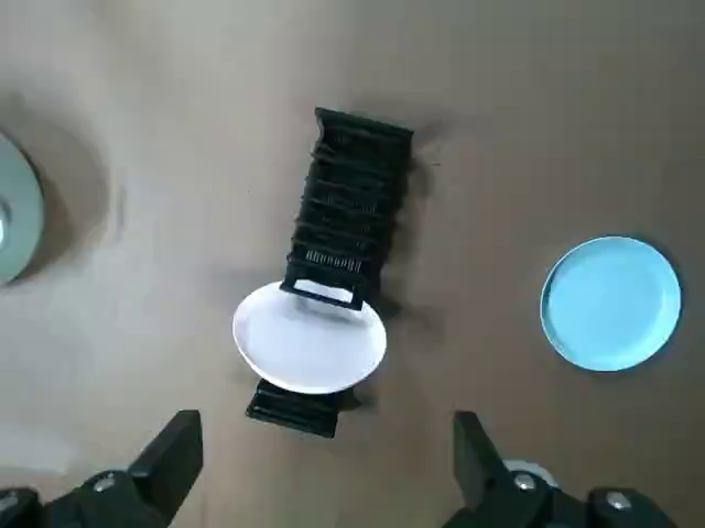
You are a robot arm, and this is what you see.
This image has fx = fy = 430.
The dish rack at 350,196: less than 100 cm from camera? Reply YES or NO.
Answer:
YES.
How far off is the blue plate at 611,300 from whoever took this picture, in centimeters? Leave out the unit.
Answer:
58.0
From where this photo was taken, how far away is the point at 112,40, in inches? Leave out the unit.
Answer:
22.6
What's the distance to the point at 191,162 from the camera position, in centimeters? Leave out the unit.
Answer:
59.0
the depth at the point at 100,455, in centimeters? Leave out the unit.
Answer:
65.0
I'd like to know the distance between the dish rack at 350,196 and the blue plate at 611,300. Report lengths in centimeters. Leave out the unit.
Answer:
38.4
